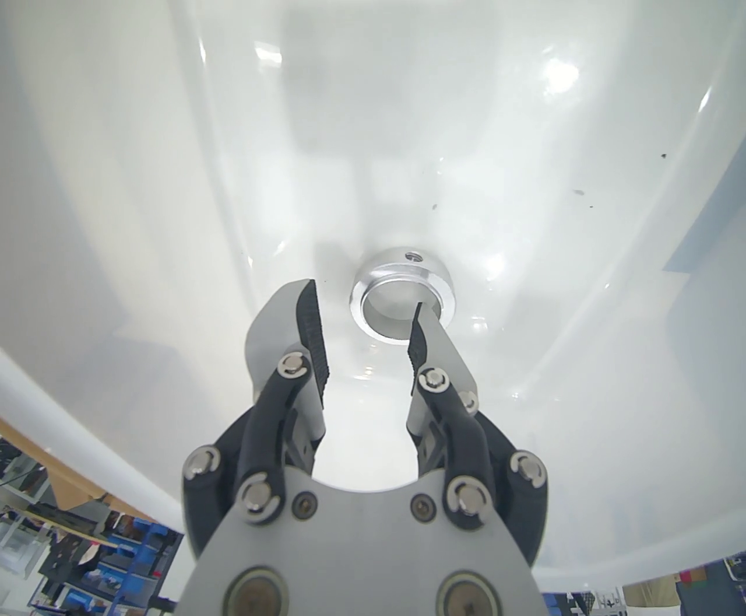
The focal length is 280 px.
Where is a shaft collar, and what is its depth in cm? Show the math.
Location: (403, 293)
Edge pixels: (352, 316), (449, 273)
Size in pixels = sqrt((449 - 352)^2 + (316 - 273)^2) = 106 px
True size ≈ 5.0 cm
Distance from the camera = focal length * true size / size in pixels = 280 * 5.0 / 106 = 13.2 cm
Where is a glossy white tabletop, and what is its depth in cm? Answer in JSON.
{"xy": [496, 116], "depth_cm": 9.1}
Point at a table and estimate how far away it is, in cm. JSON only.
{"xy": [408, 116], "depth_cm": 9.5}
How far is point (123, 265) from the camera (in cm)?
15.5
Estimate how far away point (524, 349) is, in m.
0.156
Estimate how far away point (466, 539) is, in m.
0.052
